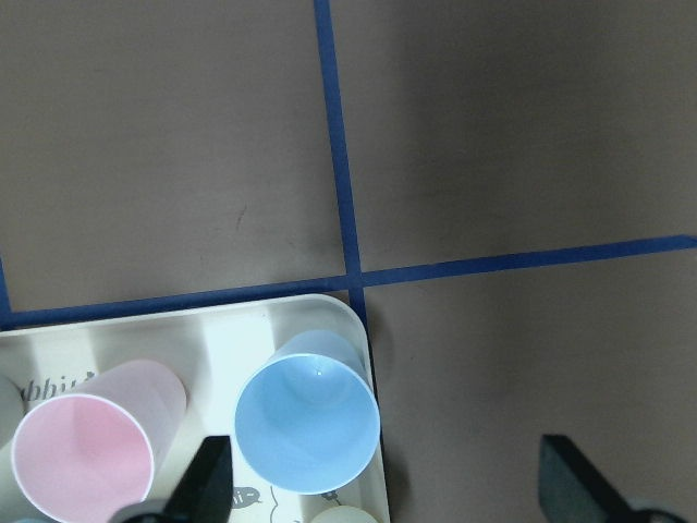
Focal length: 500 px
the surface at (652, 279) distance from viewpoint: 33 cm
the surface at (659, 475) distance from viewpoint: 35 cm
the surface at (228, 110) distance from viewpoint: 32 cm
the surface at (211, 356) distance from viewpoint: 34 cm
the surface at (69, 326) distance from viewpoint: 34 cm
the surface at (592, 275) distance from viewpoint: 33 cm
